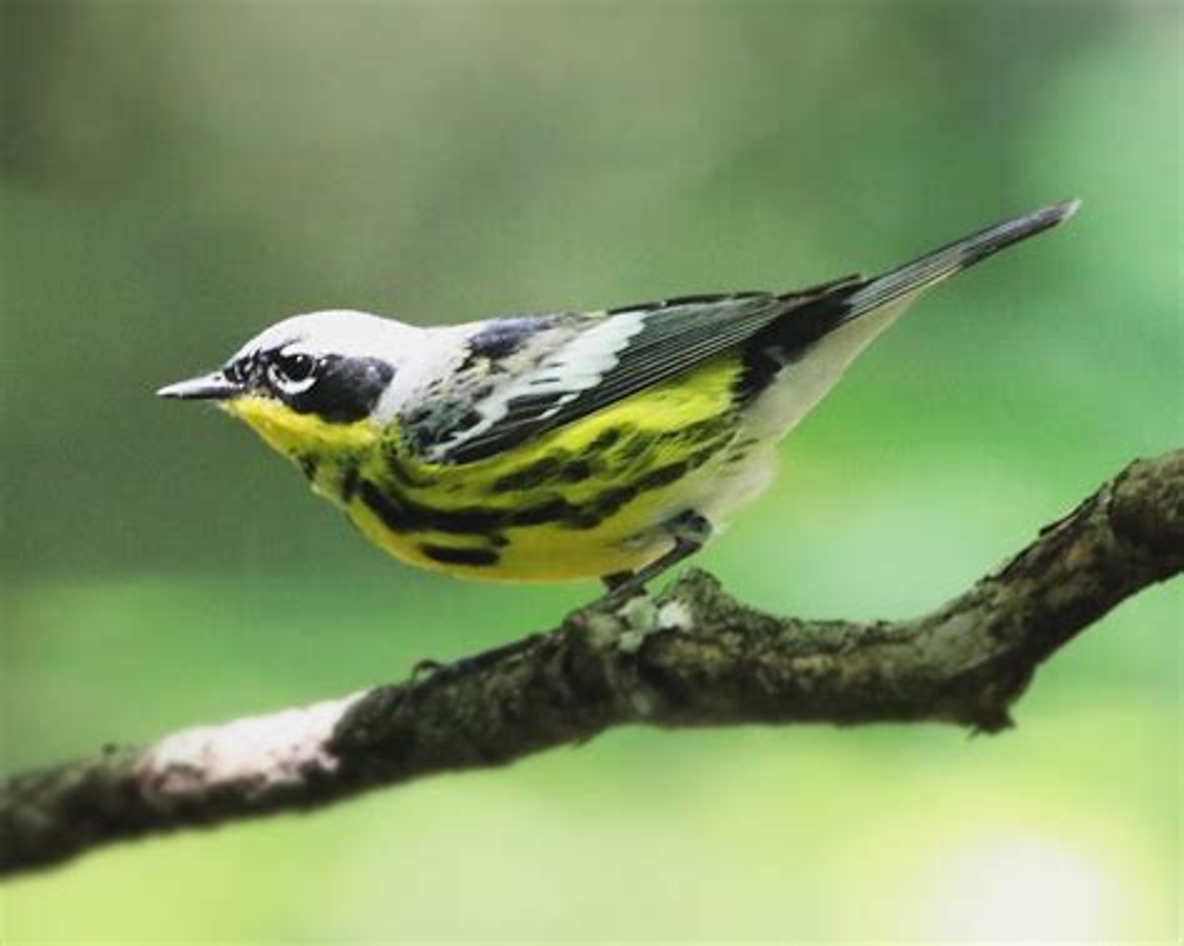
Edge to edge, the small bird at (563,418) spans 3.5 centimetres.
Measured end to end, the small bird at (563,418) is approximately 12.2 centimetres.
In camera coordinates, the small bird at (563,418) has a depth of 33.5 centimetres.
